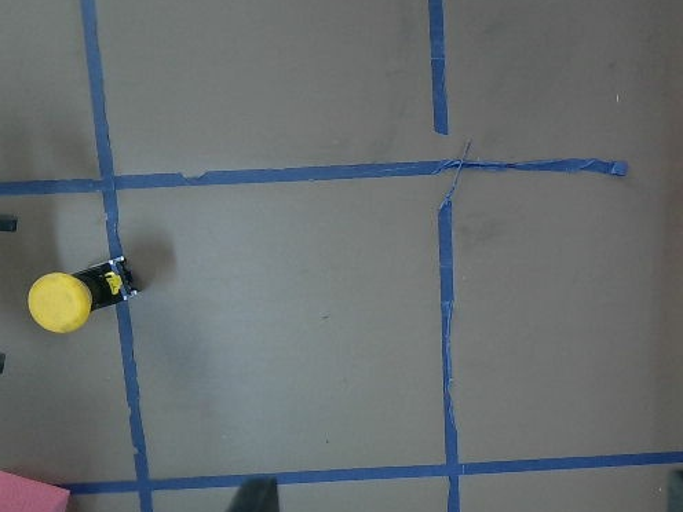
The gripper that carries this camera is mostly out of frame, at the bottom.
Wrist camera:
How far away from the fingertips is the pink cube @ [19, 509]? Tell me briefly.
44.9 cm in a straight line.

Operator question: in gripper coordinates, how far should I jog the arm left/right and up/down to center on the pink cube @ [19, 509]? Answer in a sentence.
Go 30.8 cm left and 15.8 cm down.

